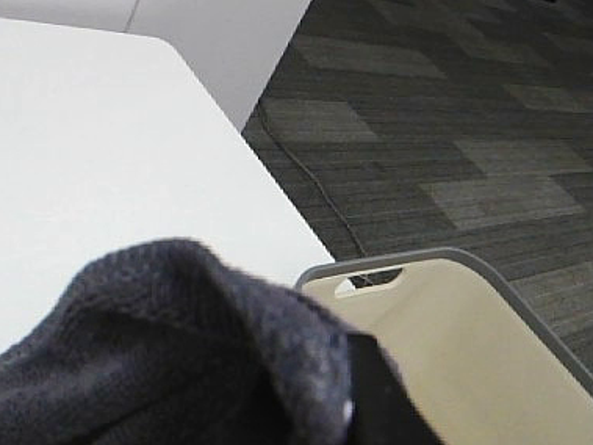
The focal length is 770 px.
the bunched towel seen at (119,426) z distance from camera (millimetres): 125
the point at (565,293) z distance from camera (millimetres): 2889
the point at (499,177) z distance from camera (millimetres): 3402
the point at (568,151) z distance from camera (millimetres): 4039
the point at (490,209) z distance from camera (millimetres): 3140
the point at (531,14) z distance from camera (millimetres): 5855
